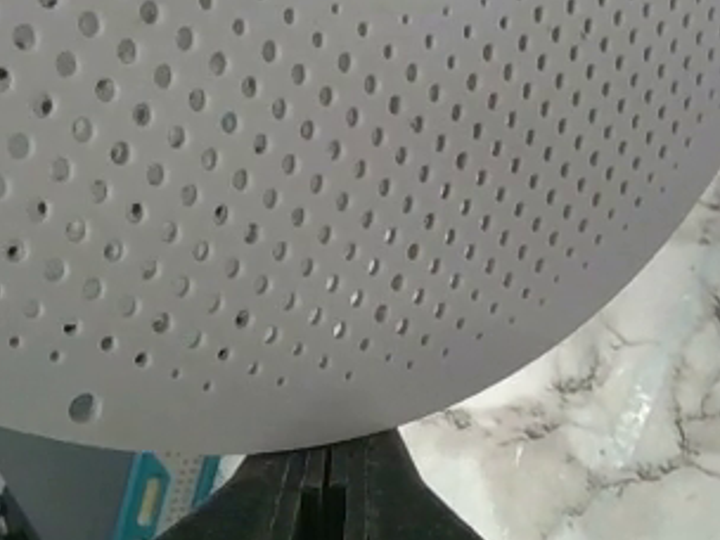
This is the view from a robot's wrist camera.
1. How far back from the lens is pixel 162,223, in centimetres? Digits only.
9.8
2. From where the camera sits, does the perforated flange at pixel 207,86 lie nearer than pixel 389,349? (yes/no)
yes
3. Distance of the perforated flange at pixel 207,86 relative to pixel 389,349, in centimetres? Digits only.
4.2
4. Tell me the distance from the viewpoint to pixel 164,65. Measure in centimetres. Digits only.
9.3
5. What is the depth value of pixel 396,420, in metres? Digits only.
0.125
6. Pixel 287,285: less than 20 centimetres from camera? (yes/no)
yes
